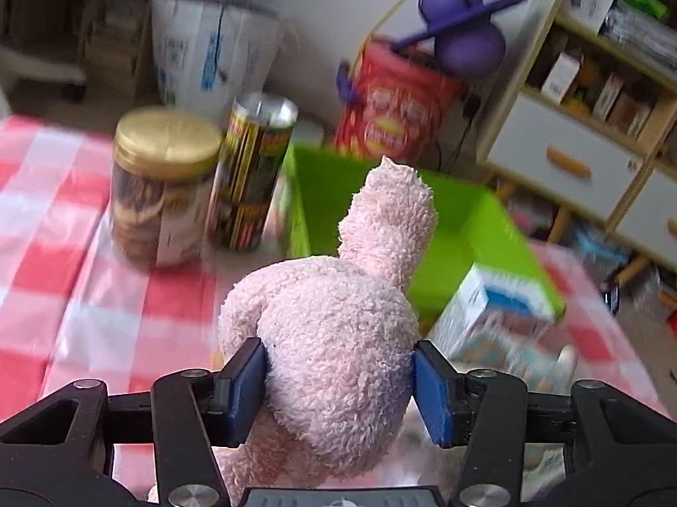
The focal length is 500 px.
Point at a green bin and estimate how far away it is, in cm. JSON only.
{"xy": [503, 224], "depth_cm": 52.6}
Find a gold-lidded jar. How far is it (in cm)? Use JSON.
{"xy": [162, 189], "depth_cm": 33.5}
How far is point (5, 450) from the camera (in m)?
0.061
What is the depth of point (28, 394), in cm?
25.5
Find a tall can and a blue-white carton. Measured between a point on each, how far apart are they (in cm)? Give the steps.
Tall can: at (254, 172), depth ~ 39.0 cm
Blue-white carton: at (502, 314), depth ~ 31.9 cm
Offset across the image ~ 20.6 cm
Depth offset = 39.0 - 31.9 = 7.1 cm
Total distance = sqrt(offset across the image**2 + depth offset**2) = sqrt(20.6**2 + 7.1**2) = 21.8 cm
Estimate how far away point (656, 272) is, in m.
1.189
